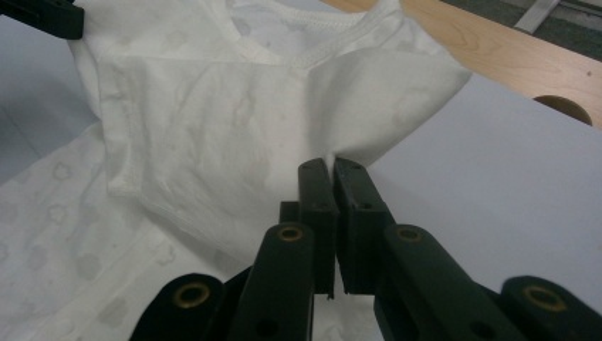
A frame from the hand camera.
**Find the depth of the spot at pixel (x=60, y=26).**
About 18.8cm.

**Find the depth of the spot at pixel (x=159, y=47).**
About 18.2cm.

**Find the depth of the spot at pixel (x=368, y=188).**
About 8.8cm.

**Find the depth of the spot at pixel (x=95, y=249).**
About 21.0cm.

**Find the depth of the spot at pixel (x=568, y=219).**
About 19.7cm.

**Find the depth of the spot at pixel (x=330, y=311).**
About 18.1cm.

